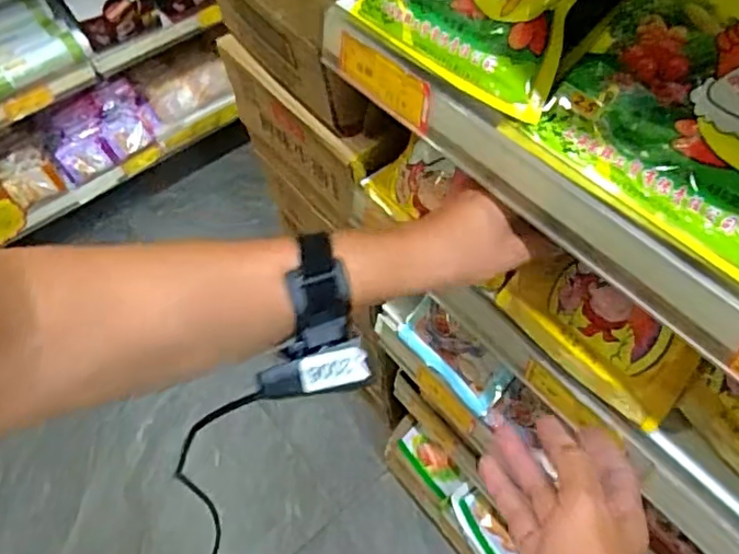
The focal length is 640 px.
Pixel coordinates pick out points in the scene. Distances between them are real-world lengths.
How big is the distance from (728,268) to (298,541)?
1.078 meters

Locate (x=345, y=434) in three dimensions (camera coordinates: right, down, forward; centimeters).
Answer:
(-4.0, 28.8, 126.2)

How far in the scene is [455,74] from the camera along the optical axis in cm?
38.8

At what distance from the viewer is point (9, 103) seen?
1.408 metres

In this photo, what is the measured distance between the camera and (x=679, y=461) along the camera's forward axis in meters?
0.458

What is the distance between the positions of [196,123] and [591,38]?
1.451 m

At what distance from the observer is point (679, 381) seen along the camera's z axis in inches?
17.65

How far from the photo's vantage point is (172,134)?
1682 mm

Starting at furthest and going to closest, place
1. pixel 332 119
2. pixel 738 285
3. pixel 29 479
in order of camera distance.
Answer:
1. pixel 29 479
2. pixel 332 119
3. pixel 738 285

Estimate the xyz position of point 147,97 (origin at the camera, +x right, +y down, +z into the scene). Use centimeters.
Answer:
(-56.9, -46.9, 165.9)

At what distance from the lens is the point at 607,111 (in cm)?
35.0

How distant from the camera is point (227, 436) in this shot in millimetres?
1243

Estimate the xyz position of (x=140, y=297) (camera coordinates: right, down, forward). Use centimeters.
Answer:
(-12.3, 0.9, 36.4)

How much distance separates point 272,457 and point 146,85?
0.977 m

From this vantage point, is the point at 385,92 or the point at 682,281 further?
the point at 385,92

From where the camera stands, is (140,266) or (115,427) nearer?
(140,266)

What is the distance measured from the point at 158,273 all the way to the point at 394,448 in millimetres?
833

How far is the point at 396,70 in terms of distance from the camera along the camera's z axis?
431 mm

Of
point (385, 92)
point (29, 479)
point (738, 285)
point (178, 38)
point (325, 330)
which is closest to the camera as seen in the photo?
point (738, 285)

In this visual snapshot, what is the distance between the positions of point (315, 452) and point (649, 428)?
0.874m

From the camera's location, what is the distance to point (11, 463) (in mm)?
1161

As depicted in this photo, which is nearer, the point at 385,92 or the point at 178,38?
the point at 385,92

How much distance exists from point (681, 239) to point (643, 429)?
204 millimetres
